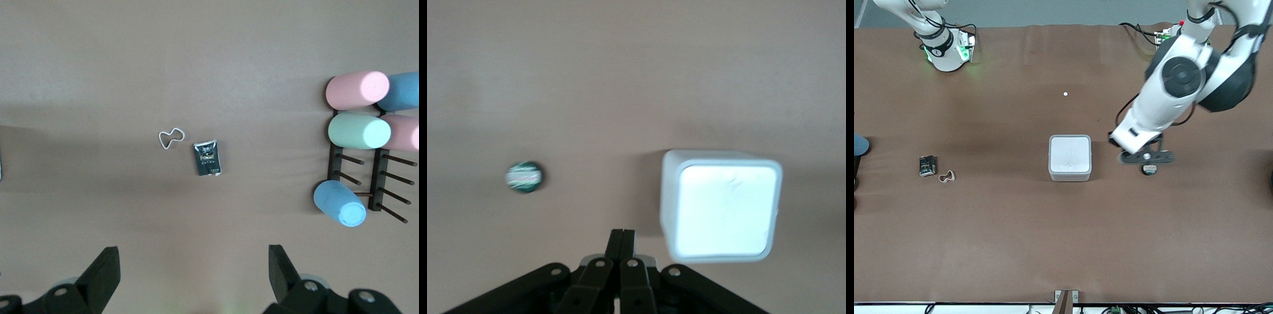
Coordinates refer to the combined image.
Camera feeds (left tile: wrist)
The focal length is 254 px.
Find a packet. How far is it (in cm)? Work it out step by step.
Location: (209, 159)
Opposite edges: (204, 141), (209, 174)
Span in pixels = sqrt((209 - 204)^2 + (174 - 141)^2) = 33 px
Physical span ≈ 7.5 cm
Distance from the camera = focal length * physical span / span in pixels = 254 * 7.5 / 33 = 57.7 cm
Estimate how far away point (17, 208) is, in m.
0.621
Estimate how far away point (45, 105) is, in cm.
57.2
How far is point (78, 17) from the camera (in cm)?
53.5
